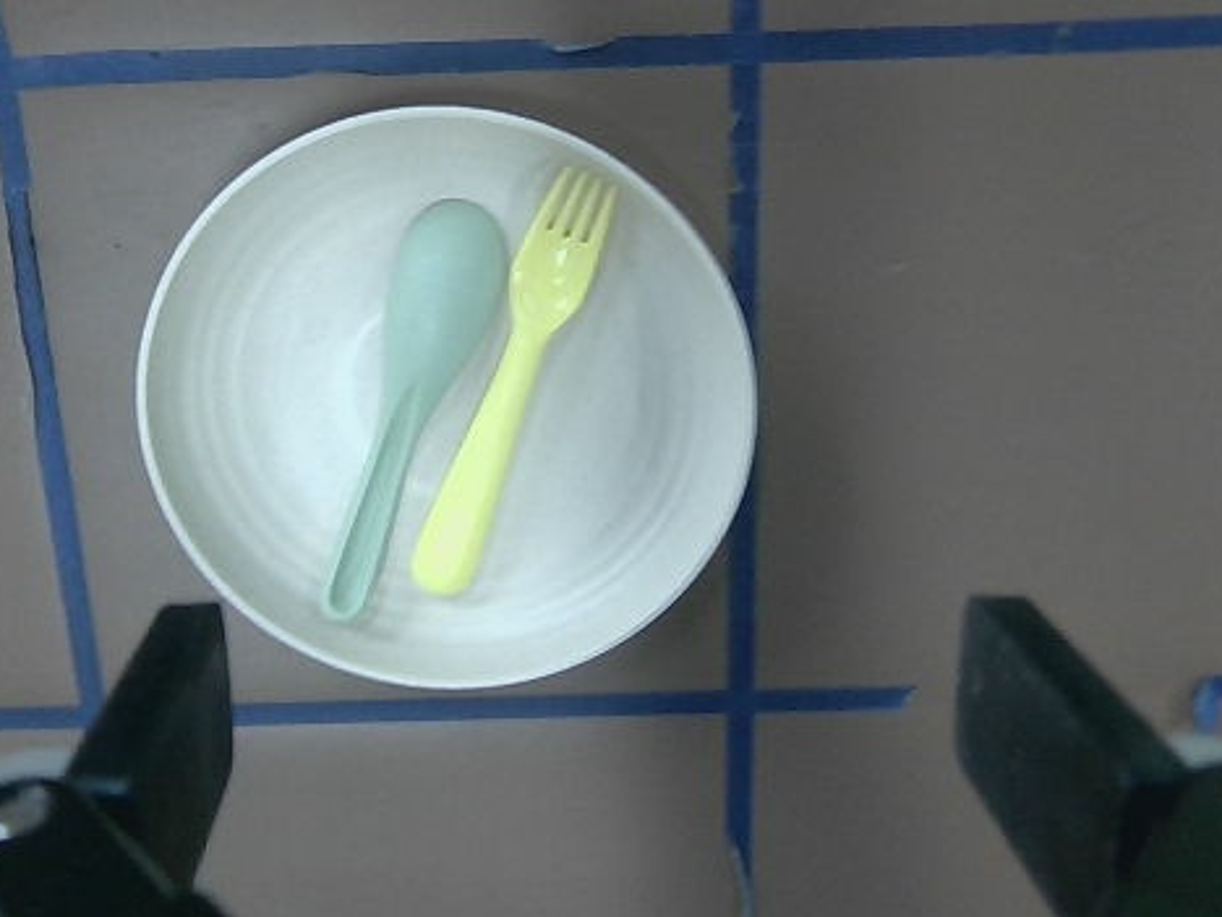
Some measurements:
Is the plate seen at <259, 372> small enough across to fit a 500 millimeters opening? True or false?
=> true
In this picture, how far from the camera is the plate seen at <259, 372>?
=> roughly 423 millimeters
